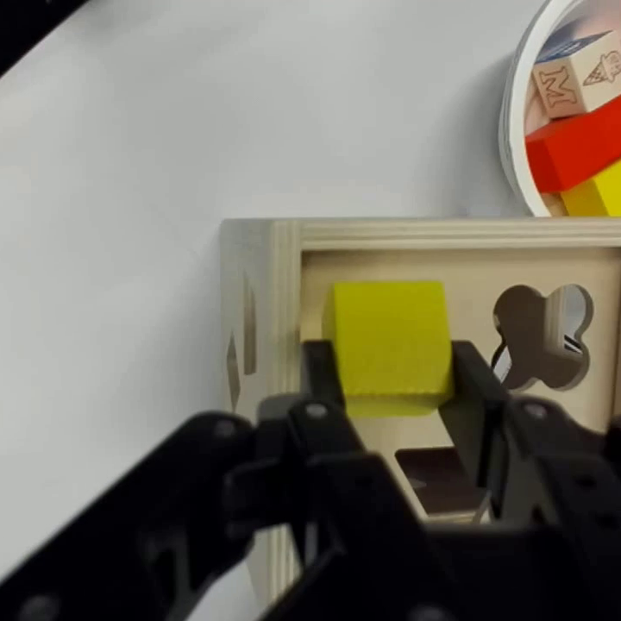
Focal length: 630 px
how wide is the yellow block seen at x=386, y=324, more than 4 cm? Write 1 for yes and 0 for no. 0
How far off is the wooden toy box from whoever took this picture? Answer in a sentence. From the lens, the wooden toy box is about 18.3 cm away.
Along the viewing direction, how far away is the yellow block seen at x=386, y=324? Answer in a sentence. In camera coordinates, the yellow block seen at x=386, y=324 has a depth of 16.4 cm.
